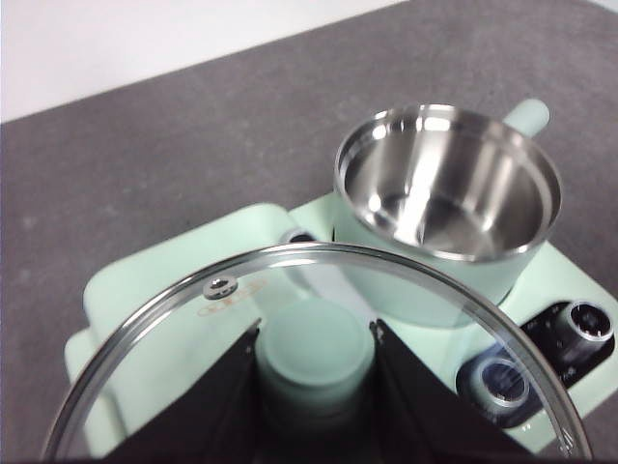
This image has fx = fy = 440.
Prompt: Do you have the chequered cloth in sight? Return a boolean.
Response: false

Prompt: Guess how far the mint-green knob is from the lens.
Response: around 10.4 centimetres

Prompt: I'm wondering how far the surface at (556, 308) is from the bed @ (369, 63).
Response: I can't find the bed in this picture.

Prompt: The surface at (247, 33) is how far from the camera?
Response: around 67.7 centimetres

